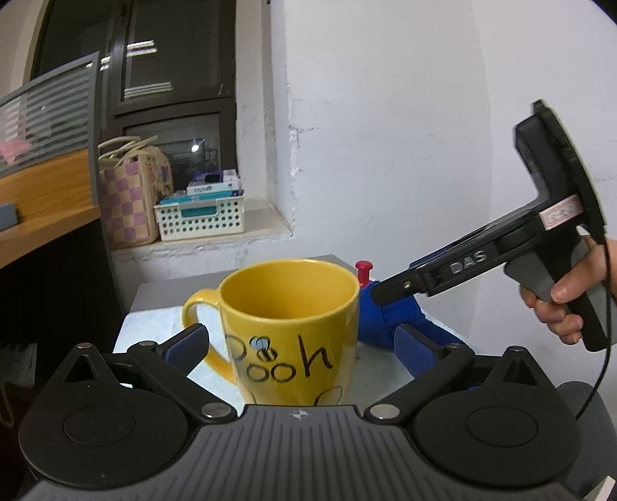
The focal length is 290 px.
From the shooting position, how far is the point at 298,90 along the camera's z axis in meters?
0.519

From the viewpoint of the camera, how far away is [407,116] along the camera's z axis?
1.869 feet

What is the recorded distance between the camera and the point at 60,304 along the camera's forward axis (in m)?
0.482

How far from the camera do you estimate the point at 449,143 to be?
23.78 inches

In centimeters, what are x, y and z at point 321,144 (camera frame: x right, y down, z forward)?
(3.8, -23.2, 56.1)

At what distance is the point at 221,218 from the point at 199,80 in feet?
3.357

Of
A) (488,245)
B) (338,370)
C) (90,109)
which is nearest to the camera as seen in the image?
(488,245)

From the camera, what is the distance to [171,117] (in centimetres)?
118.2

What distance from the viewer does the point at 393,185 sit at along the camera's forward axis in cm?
61.4

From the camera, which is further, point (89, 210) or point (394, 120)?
point (394, 120)

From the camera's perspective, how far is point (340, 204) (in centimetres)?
60.6

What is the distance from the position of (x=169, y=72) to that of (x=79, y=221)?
115.3cm

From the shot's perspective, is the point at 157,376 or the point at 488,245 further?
the point at 488,245

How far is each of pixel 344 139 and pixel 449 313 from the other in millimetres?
581

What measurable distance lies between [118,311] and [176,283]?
19.5 cm

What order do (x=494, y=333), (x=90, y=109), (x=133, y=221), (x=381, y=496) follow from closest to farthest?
1. (x=381, y=496)
2. (x=90, y=109)
3. (x=133, y=221)
4. (x=494, y=333)

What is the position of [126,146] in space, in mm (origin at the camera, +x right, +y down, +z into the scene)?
(-412, -257, 542)

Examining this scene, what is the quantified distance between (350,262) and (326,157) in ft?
0.790

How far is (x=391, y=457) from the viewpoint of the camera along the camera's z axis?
45mm

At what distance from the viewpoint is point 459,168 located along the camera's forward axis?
629mm

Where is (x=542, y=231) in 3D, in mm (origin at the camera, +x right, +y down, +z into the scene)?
(128, -14, 113)

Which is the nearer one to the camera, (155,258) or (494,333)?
(155,258)

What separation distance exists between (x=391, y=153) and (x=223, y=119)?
3.188ft
